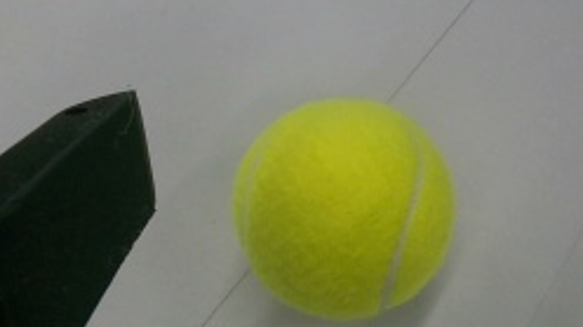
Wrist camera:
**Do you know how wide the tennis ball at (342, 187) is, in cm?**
Maybe 6.1cm.

